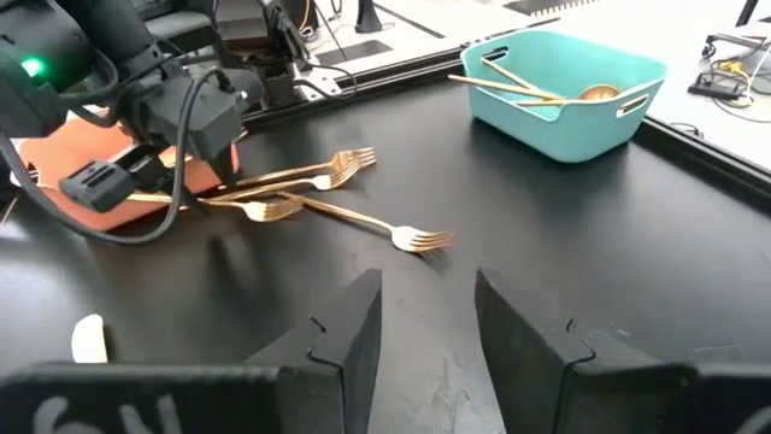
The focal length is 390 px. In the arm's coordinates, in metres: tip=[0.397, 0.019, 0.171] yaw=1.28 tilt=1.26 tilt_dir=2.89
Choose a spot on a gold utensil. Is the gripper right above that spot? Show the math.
Gold utensil: pixel (416, 241)
Where the gripper would land: below the picture
Offset right in the picture ≈ -0.010 m
Offset up in the picture ≈ 0.194 m
Picture right, in the arm's axes = (cos(yaw), sin(yaw)) = (cos(1.28), sin(1.28)) = (0.287, 0.958)
Picture up, in the arm's axes = (-sin(yaw), cos(yaw)) = (-0.958, 0.287)
Move = offset right × picture right + offset up × picture up = -0.010 × (0.287, 0.958) + 0.194 × (-0.958, 0.287) = (-0.189, 0.046) m
Goal = tip + move = (0.397, 0.019) + (-0.189, 0.046) = (0.208, 0.065) m
Distance to move = √((-0.189)² + 0.046²) = 0.195 m
Lined up (within 0.02 m)? 0.195 ≥ 0.02, so no
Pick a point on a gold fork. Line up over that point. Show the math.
Gold fork: pixel (260, 211)
Where the gripper would land: below the picture
Offset right in the picture ≈ -0.167 m
Offset up in the picture ≈ 0.247 m
Picture right, in the arm's axes = (cos(yaw), sin(yaw)) = (cos(1.28), sin(1.28)) = (0.287, 0.958)
Picture up, in the arm's axes = (-sin(yaw), cos(yaw)) = (-0.958, 0.287)
Move = offset right × picture right + offset up × picture up = -0.167 × (0.287, 0.958) + 0.247 × (-0.958, 0.287) = (-0.285, -0.089) m
Goal = tip + move = (0.397, 0.019) + (-0.285, -0.089) = (0.112, -0.070) m
Distance to move = √((-0.285)² + (-0.089)²) = 0.299 m
Already lined up (within 0.02 m)? 0.299 ≥ 0.02, so no
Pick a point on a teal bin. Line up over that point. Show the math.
Teal bin: pixel (574, 132)
Where the gripper would land: below the picture
Offset right in the picture ≈ 0.160 m
Offset up in the picture ≈ 0.291 m
Picture right, in the arm's axes = (cos(yaw), sin(yaw)) = (cos(1.28), sin(1.28)) = (0.287, 0.958)
Picture up, in the arm's axes = (-sin(yaw), cos(yaw)) = (-0.958, 0.287)
Move = offset right × picture right + offset up × picture up = 0.160 × (0.287, 0.958) + 0.291 × (-0.958, 0.287) = (-0.233, 0.237) m
Goal = tip + move = (0.397, 0.019) + (-0.233, 0.237) = (0.164, 0.256) m
Distance to move = √((-0.233)² + 0.237²) = 0.332 m
Already lined up (within 0.02 m)? 0.332 ≥ 0.02, so no
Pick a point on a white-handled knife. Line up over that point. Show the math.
White-handled knife: pixel (89, 347)
Where the gripper would land: below the picture
Offset right in the picture ≈ -0.262 m
Offset up in the picture ≈ 0.095 m
Picture right, in the arm's axes = (cos(yaw), sin(yaw)) = (cos(1.28), sin(1.28)) = (0.287, 0.958)
Picture up, in the arm's axes = (-sin(yaw), cos(yaw)) = (-0.958, 0.287)
Move = offset right × picture right + offset up × picture up = -0.262 × (0.287, 0.958) + 0.095 × (-0.958, 0.287) = (-0.166, -0.224) m
Goal = tip + move = (0.397, 0.019) + (-0.166, -0.224) = (0.231, -0.205) m
Distance to move = √((-0.166)² + (-0.224)²) = 0.279 m
Already lined up (within 0.02 m)? 0.279 ≥ 0.02, so no
